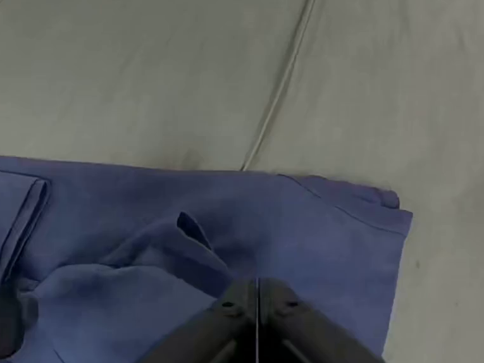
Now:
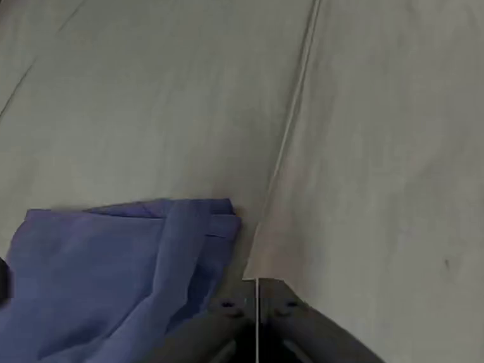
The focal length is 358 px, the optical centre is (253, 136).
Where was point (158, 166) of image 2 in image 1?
[127, 127]
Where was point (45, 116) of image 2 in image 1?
[7, 57]
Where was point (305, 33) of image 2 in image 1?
[297, 20]
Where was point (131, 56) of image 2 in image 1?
[110, 10]
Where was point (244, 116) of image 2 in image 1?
[226, 90]
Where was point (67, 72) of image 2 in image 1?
[37, 15]
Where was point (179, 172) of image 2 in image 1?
[149, 137]
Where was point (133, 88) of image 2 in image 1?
[108, 42]
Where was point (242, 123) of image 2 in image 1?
[223, 97]
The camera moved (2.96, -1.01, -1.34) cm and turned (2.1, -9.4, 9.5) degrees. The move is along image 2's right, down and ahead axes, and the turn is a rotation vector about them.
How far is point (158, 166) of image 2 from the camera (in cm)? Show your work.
Same point in image 1: (127, 127)
Lens distortion: too large to triangulate
Depth ≈ 32.3 cm
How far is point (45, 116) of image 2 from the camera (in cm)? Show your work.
Same point in image 1: (7, 57)
Lens distortion: too large to triangulate
Depth ≈ 43.8 cm
